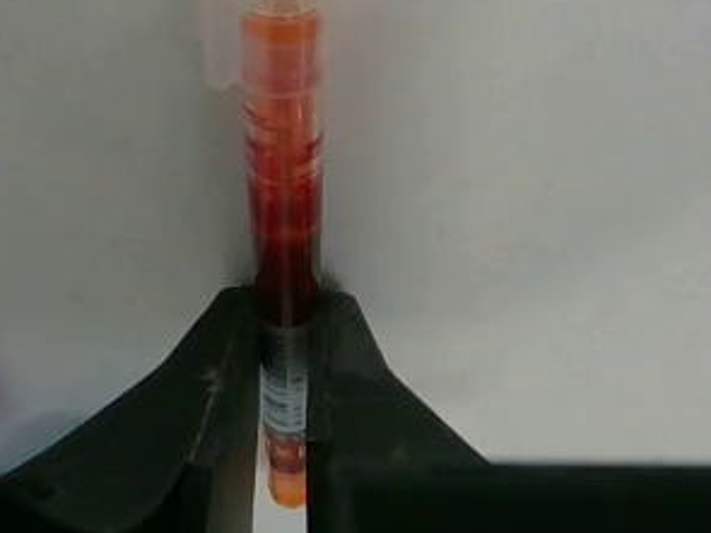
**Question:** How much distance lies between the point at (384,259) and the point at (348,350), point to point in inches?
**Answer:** approx. 1.3 inches

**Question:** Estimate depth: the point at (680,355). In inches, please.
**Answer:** approx. 6.5 inches

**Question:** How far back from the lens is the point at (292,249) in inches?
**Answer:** approx. 5.3 inches

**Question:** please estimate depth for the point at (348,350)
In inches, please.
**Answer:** approx. 4.6 inches

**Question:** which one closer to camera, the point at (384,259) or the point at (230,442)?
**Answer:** the point at (230,442)

